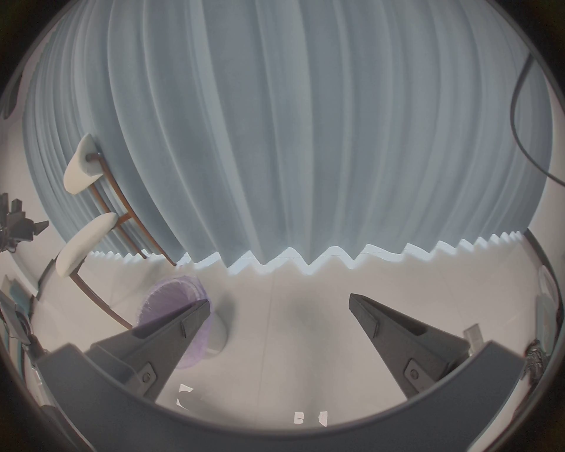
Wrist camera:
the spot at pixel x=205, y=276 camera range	26.9 in
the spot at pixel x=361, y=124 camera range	12.4 in
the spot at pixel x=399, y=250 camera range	23.0 in
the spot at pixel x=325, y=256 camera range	25.5 in
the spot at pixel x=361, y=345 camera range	14.4 in
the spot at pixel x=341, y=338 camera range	15.7 in
